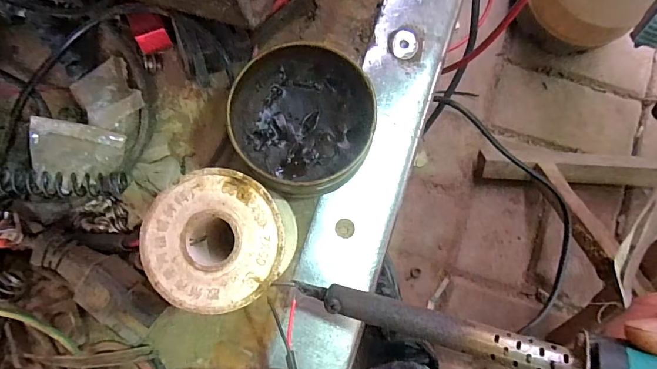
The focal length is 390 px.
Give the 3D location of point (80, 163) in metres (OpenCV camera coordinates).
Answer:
(-0.118, -0.010, 0.187)

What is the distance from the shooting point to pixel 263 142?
0.182 metres

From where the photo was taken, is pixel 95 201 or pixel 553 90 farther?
pixel 553 90

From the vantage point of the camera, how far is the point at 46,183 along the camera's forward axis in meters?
0.182

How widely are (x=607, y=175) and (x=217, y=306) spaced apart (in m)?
0.514

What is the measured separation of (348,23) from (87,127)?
0.462 ft

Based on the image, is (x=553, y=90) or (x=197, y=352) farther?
(x=553, y=90)

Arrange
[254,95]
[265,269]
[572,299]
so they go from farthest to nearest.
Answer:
1. [572,299]
2. [254,95]
3. [265,269]

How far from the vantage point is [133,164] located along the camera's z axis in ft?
0.640

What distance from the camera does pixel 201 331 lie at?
7.65 inches

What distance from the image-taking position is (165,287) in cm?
14.8

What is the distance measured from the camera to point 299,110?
18.7 centimetres

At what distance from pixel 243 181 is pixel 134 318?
89mm

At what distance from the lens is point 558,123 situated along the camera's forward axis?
1.743 ft

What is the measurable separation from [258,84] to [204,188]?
60 millimetres

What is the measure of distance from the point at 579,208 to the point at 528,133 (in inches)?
5.82

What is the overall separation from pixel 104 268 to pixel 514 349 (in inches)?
6.83

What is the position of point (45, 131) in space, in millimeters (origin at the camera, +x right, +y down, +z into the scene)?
(-131, -25, 181)

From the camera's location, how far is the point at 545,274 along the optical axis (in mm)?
505

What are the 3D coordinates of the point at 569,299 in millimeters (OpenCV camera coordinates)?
(312, 150, 509)

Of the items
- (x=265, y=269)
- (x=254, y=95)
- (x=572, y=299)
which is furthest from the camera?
(x=572, y=299)

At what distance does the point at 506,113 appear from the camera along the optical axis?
529 millimetres
